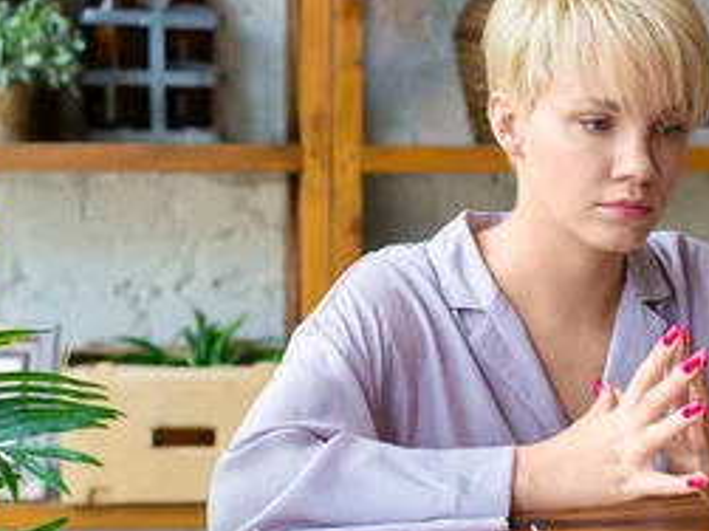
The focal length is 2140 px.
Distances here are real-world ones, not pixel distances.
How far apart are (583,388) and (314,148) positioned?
1302 millimetres

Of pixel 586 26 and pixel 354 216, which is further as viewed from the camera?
pixel 354 216

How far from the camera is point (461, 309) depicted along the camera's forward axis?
215 centimetres

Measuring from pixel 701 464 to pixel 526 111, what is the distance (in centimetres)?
43

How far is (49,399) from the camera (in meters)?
2.24

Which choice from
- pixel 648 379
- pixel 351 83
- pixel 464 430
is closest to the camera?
pixel 648 379

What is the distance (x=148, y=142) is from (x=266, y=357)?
15.8 inches

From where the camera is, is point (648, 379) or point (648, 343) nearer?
point (648, 379)

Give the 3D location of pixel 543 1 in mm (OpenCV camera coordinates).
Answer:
(186, -259, 2095)

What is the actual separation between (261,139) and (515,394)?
170 centimetres

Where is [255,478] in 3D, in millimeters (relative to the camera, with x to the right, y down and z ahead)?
(-86, 185, 1862)

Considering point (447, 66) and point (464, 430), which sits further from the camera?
point (447, 66)

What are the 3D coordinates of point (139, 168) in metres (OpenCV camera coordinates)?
(-0.34, -0.16, 3.42)

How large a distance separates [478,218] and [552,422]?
0.87 feet

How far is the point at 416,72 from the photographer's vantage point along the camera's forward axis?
383cm

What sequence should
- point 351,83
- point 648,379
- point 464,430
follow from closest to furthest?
point 648,379 < point 464,430 < point 351,83

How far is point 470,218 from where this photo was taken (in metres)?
2.27

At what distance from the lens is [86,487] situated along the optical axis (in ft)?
10.9

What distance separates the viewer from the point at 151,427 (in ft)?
10.9

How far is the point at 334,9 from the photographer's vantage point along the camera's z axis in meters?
3.38

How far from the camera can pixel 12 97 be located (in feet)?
11.2

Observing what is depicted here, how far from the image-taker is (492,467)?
187 cm

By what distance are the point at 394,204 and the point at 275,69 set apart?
0.32 metres
